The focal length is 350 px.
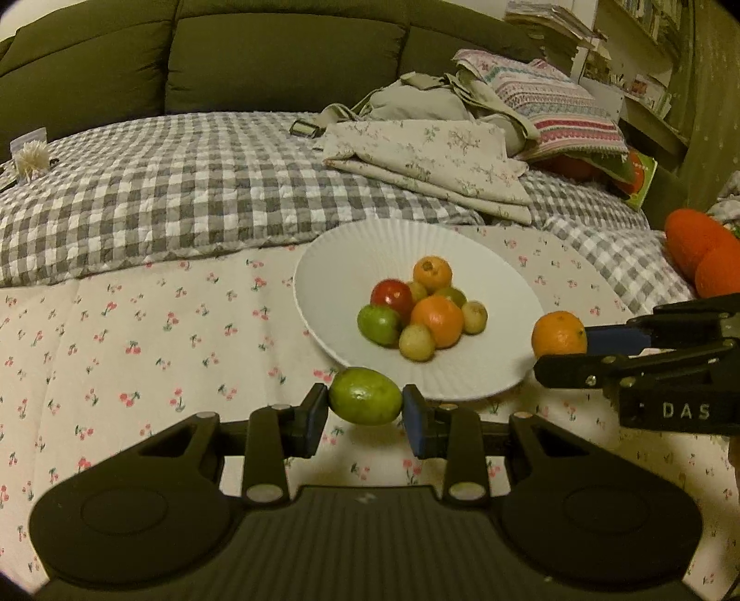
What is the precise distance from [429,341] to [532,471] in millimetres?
179

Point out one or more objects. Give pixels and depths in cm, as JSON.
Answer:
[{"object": "ribbed white plate", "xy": [462, 241], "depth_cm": 34.6}, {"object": "green lime", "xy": [365, 402], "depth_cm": 14.6}]

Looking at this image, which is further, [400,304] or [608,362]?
[400,304]

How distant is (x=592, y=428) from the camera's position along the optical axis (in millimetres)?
236

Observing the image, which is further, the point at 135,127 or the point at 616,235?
the point at 135,127

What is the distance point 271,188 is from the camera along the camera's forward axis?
354 millimetres

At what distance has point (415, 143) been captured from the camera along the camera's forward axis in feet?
1.692

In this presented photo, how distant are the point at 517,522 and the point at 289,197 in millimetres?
364

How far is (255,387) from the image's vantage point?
230mm

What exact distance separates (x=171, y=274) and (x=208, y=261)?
0.133 feet

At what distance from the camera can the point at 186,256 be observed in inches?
12.23

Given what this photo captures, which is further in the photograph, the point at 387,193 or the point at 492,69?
the point at 492,69

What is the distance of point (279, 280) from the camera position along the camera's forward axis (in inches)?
12.21

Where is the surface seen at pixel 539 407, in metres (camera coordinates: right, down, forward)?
(0.143, 0.078, 0.249)

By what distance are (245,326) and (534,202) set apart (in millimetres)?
462

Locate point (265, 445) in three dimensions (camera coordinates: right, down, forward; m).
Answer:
(-0.025, 0.034, 0.080)

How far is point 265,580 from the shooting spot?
0.124 ft

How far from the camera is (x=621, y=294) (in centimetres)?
35.1
